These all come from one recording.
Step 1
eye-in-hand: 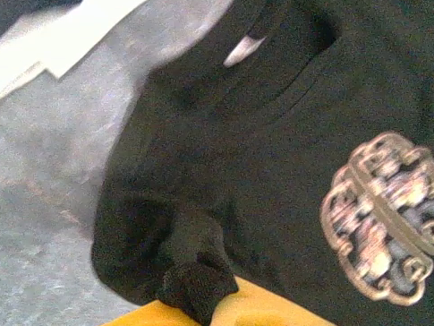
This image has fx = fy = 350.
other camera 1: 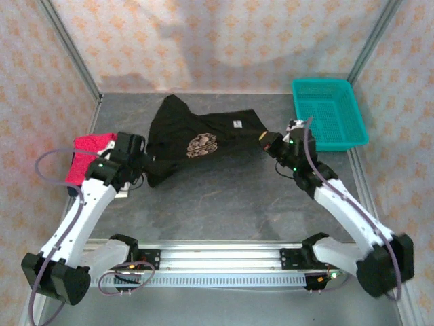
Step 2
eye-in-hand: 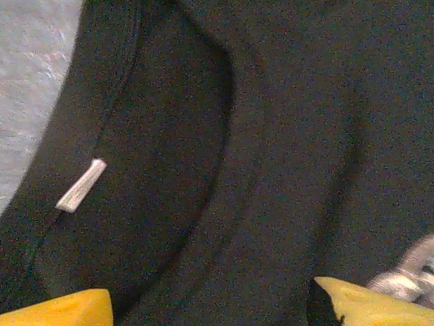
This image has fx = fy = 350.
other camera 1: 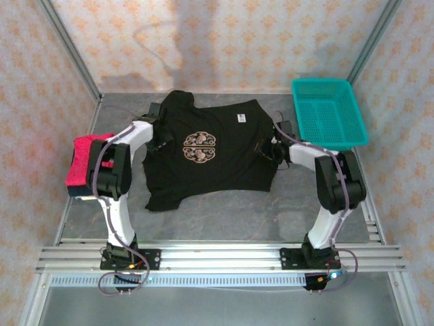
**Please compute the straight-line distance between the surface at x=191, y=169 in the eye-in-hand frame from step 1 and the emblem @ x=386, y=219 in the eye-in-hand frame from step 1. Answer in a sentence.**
Taking depth into account, the surface at x=191, y=169 in the eye-in-hand frame from step 1 and the emblem @ x=386, y=219 in the eye-in-hand frame from step 1 are 17.6 centimeters apart.

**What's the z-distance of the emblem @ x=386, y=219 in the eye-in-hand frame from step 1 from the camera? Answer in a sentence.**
Relative to the camera, the emblem @ x=386, y=219 in the eye-in-hand frame from step 1 sits at a depth of 30.2 centimeters.

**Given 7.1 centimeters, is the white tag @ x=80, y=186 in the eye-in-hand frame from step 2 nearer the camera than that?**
Nope.

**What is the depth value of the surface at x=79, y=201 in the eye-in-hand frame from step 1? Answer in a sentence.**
The distance from the camera to the surface at x=79, y=201 in the eye-in-hand frame from step 1 comes out to 22.0 centimeters.

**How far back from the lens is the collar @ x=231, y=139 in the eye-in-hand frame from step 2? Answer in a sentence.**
From the look of it, the collar @ x=231, y=139 in the eye-in-hand frame from step 2 is 14.4 centimeters from the camera.

